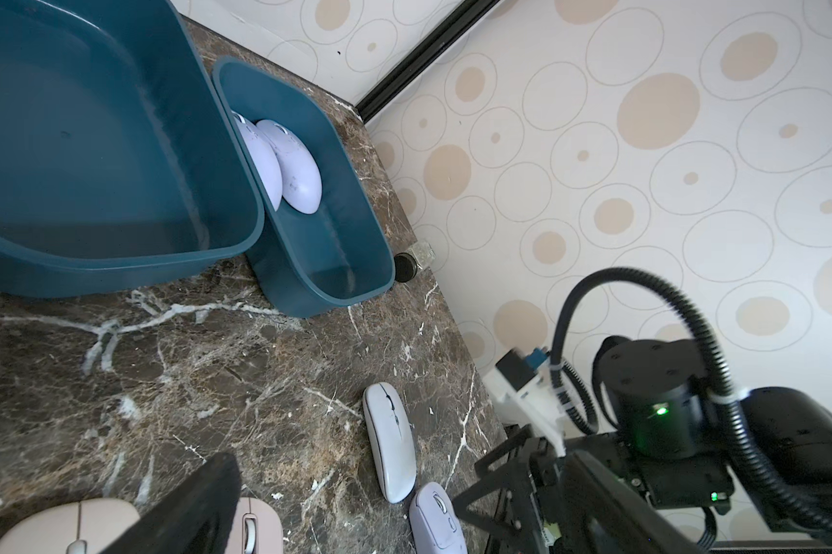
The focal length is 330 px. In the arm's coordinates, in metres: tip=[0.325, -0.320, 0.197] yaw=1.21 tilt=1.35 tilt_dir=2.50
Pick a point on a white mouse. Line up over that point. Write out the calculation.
White mouse: at (386, 417)
Spot straight below the gripper: (136, 534)
Error right in the image ~ 0.178 m
Error up in the image ~ 0.110 m
Image right, in the arm's axes = (cos(yaw), sin(yaw)) = (cos(1.21), sin(1.21)) = (0.353, 0.936)
Image up, in the arm's axes = (-sin(yaw), cos(yaw)) = (-0.936, 0.353)
Move = error right * image right + error up * image up = 0.178 * (0.353, 0.936) + 0.110 * (-0.936, 0.353) = (-0.040, 0.205) m
Goal = tip + move = (0.325, -0.320) + (-0.040, 0.205) = (0.285, -0.115) m
Distance to move = sqrt((-0.040)**2 + 0.205**2) = 0.209 m
Lined up before the move (within 0.02 m)? 0.209 >= 0.02, so no
